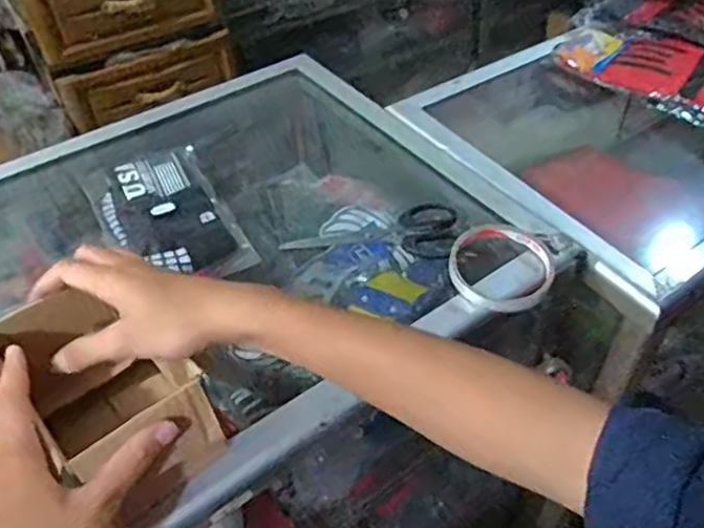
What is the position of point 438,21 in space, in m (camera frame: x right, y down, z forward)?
(0.287, -0.805, 2.162)

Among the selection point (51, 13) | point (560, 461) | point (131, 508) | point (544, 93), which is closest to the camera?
point (560, 461)

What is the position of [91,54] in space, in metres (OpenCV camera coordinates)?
(-0.585, -0.475, 1.533)

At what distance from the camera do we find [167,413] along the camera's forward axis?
1.237 ft

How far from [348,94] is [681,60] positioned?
368mm

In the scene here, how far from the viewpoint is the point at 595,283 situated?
0.56 meters

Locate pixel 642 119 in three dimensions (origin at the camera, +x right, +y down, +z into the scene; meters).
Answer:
(0.338, -0.168, 0.740)

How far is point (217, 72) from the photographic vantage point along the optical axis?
5.657 ft

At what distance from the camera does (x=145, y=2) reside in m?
1.54

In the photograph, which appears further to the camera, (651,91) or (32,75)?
(32,75)

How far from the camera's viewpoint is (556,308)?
60.2 centimetres

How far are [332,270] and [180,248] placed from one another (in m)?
0.15

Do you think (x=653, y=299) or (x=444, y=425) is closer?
(x=444, y=425)

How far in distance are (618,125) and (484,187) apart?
0.932ft

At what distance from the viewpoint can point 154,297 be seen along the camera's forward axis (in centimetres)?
39.5

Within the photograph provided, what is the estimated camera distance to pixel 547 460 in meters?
0.35

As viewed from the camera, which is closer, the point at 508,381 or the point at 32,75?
the point at 508,381

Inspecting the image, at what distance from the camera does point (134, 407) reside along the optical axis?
0.47 metres

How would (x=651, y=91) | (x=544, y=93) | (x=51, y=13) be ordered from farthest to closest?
(x=51, y=13), (x=544, y=93), (x=651, y=91)

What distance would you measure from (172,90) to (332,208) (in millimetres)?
1162

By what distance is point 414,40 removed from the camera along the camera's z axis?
2.13 meters

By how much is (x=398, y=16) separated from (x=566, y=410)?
1961mm

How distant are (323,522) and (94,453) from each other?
0.80m
